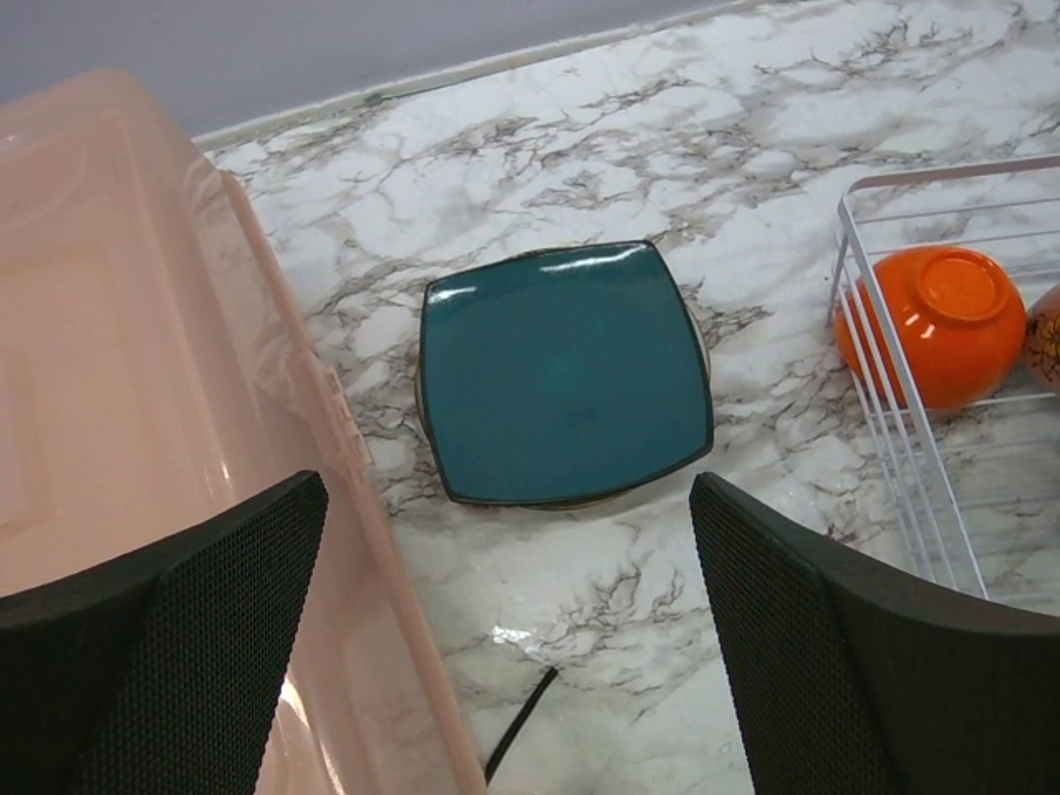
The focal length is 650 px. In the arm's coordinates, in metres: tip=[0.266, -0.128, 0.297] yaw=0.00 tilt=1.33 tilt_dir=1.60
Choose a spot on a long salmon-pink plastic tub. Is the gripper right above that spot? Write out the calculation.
Long salmon-pink plastic tub: pixel (116, 381)
Where the gripper would land: (568, 636)
Offset right in the image ≈ -0.170 m
Offset up in the image ≈ 0.073 m
Image right, in the arm's axes = (cos(yaw), sin(yaw)) = (cos(0.00), sin(0.00)) = (1.000, 0.000)
Image up, in the arm's axes = (-sin(yaw), cos(yaw)) = (0.000, 1.000)
Move = offset right × image right + offset up × image up = -0.170 × (1.000, 0.000) + 0.073 × (0.000, 1.000) = (-0.170, 0.073) m
New position = tip + move = (0.266, -0.128) + (-0.170, 0.073) = (0.096, -0.055) m
Distance to move = √((-0.170)² + 0.073²) = 0.185 m
Lined up (within 0.02 m)? 0.185 ≥ 0.02, so no
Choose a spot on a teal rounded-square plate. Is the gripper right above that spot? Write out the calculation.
Teal rounded-square plate: pixel (563, 373)
Where the gripper would land: (568, 636)
Offset right in the image ≈ 0.002 m
Offset up in the image ≈ 0.163 m
Image right, in the arm's axes = (cos(yaw), sin(yaw)) = (cos(0.00), sin(0.00)) = (1.000, 0.000)
Image up, in the arm's axes = (-sin(yaw), cos(yaw)) = (0.000, 1.000)
Move = offset right × image right + offset up × image up = 0.002 × (1.000, 0.000) + 0.163 × (0.000, 1.000) = (0.002, 0.163) m
New position = tip + move = (0.266, -0.128) + (0.002, 0.163) = (0.268, 0.035) m
Distance to move = √(0.002² + 0.163²) = 0.163 m
Lined up (within 0.02 m)? 0.163 ≥ 0.02, so no
